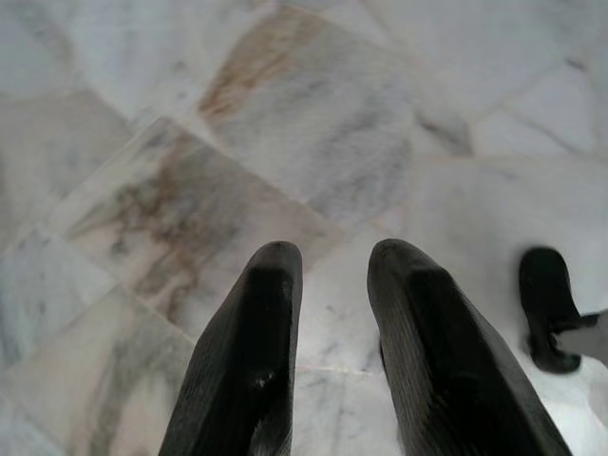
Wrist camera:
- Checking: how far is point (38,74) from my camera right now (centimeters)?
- approx. 87.5 cm
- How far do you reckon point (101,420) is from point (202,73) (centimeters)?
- approx. 70.8 cm
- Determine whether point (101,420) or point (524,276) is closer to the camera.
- point (524,276)
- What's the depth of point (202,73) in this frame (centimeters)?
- approx. 79.2 cm
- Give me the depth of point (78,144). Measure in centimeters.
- approx. 84.2 cm
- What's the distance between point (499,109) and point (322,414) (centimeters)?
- approx. 60.9 cm
